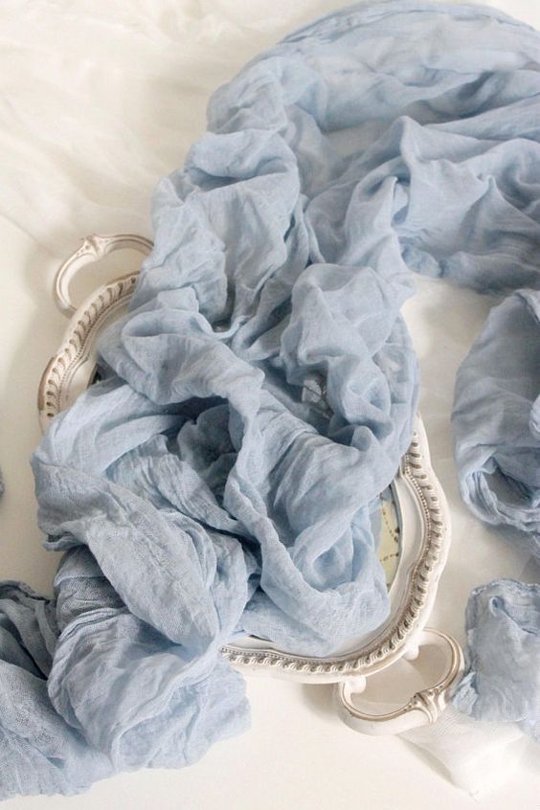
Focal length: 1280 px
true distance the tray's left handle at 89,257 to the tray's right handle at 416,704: 385 mm
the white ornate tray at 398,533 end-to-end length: 364 mm
